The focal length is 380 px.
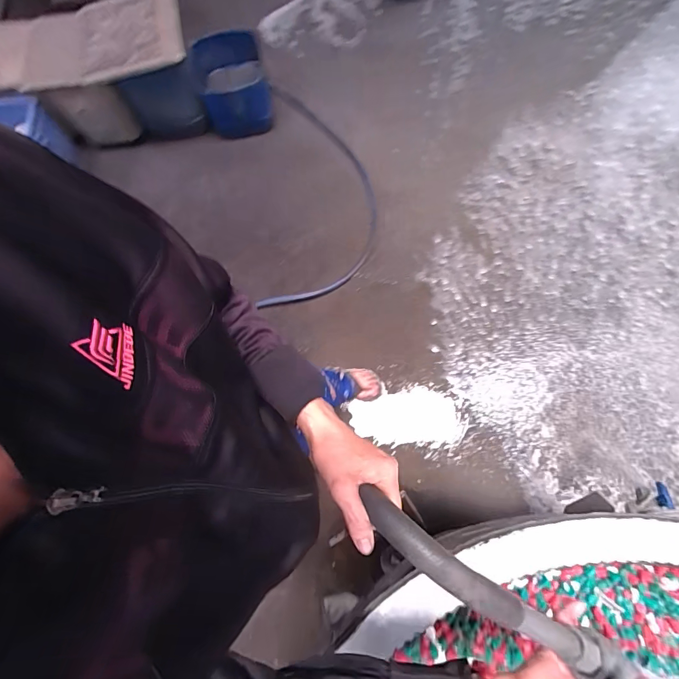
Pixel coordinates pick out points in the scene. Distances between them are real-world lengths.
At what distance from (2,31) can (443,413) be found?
6.828ft

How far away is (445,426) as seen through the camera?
1343mm

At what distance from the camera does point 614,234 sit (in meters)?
1.537

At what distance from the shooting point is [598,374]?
137.7 cm

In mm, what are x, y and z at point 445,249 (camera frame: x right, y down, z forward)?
(428, -362, 1526)

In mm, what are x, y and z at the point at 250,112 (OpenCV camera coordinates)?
(-360, -914, 1523)

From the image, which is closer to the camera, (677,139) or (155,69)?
(155,69)

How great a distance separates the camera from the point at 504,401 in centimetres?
134.0

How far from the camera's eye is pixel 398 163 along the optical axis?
5.342 feet

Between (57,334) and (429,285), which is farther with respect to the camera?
(429,285)

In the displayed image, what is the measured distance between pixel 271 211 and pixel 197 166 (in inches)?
14.33

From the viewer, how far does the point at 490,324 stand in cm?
142.5

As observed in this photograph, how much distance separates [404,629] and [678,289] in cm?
166.5

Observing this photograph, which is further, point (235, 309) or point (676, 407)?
point (676, 407)

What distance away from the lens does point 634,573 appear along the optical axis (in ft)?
1.781

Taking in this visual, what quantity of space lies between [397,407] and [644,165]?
1.506m

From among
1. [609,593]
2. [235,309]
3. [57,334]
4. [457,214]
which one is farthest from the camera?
[457,214]

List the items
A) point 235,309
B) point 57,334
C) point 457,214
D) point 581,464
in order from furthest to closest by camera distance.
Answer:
point 457,214, point 581,464, point 235,309, point 57,334

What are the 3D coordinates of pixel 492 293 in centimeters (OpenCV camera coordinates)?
(59.0, -17.8, 146.3)

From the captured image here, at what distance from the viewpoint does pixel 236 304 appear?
0.394 metres

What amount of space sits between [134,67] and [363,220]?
38.70 inches

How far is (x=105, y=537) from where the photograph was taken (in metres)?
0.188

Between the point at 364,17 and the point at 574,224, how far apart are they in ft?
4.639
